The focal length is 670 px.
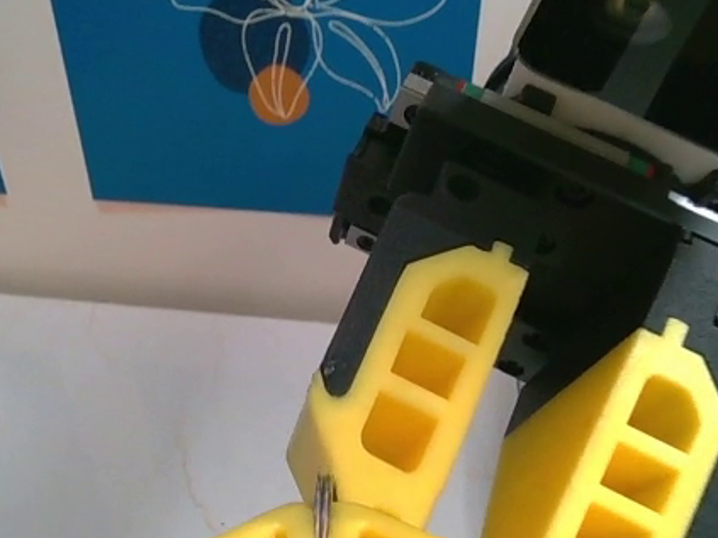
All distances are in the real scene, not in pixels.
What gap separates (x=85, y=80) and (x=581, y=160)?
26.65 inches

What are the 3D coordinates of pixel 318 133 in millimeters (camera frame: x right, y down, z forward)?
(-43, -139, 690)

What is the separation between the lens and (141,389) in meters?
0.68

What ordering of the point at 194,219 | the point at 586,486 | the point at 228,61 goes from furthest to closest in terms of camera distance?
the point at 194,219 → the point at 228,61 → the point at 586,486

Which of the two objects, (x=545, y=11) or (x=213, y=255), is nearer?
(x=545, y=11)

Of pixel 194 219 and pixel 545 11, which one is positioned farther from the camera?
pixel 194 219

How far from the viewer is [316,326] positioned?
773 mm

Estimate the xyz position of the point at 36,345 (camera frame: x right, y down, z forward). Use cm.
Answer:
(-36.8, 8.7, 73.5)

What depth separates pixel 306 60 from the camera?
65.2 cm

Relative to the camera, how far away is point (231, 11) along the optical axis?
63.4 centimetres

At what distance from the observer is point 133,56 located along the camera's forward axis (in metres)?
0.67

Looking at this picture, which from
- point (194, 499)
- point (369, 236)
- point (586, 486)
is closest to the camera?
point (586, 486)

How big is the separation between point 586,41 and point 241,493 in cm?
53.7

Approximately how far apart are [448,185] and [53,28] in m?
0.67

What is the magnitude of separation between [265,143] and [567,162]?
1.985 feet

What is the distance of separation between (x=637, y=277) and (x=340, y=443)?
66 millimetres

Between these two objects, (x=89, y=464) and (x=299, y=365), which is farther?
(x=299, y=365)

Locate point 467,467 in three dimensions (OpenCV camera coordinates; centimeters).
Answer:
(9.8, 18.1, 60.8)

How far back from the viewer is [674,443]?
4.45 inches

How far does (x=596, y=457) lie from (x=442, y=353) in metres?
0.03

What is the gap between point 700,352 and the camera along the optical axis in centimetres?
11.4

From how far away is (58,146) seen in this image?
73.4cm

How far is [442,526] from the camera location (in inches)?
21.85
